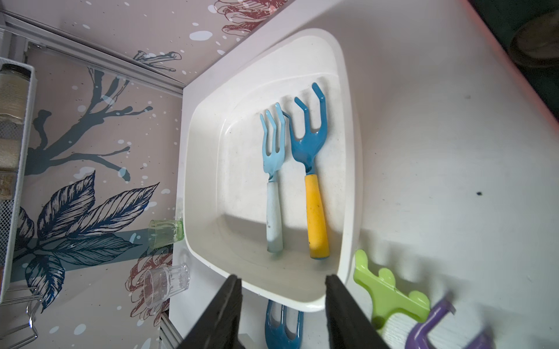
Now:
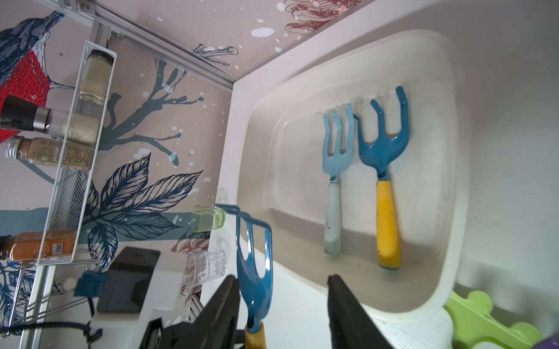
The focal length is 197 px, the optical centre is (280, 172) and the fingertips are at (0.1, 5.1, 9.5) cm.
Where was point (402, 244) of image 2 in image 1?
[330, 233]
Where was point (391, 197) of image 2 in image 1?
[318, 189]
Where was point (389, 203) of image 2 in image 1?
[316, 195]
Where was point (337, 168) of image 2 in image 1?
[274, 167]
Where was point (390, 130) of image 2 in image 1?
[314, 125]
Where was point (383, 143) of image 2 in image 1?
[309, 138]
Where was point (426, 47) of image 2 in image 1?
[322, 44]
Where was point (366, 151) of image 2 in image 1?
[298, 147]
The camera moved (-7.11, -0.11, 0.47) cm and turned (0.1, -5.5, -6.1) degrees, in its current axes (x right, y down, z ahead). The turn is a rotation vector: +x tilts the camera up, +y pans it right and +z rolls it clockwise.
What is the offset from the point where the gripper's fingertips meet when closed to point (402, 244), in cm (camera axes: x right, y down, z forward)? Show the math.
In image 1: (330, 233)
Lens distortion: small
Corrected for the turn = (330, 233) rotated by (-0.1, 5.5, 6.1) degrees = (344, 241)
Shift in x = 344 - 402 = -58 px
Pixels from centre = 344 - 280 = 64 px
Depth = (focal length · move right - pixels from centre · move ahead) / shift = (197 · (-7.11) - 64 · 0.47) / (-58) = (-1400.67 - 30.08) / (-58) = -1430.75 / (-58) = 24.7 cm
Right of the camera ≈ 15.4 cm
Down from the camera ≈ 8.5 cm
Offset = (right, down, depth) - fingertips = (15.4, 8.5, 24.7) - (0.1, 5.1, 9.5) = (15.3, 3.4, 15.2) cm
Between the fingers? no
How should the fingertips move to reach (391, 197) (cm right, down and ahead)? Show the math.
In image 1: (318, 189)
Lens distortion: small
Corrected for the turn = (318, 189) rotated by (-0.1, 5.5, 6.1) degrees = (336, 195)
Shift in x = 336 - 391 = -55 px
Pixels from centre = 336 - 280 = 56 px
Depth = (focal length · move right - pixels from centre · move ahead) / shift = (197 · (-7.11) - 56 · 0.47) / (-55) = (-1400.67 - 26.32) / (-55) = -1426.99 / (-55) = 25.9 cm
Right of the camera ≈ 14.6 cm
Down from the camera ≈ 3.1 cm
Offset = (right, down, depth) - fingertips = (14.6, 3.1, 25.9) - (0.1, 5.1, 9.5) = (14.5, -2.0, 16.4) cm
Between the fingers? no
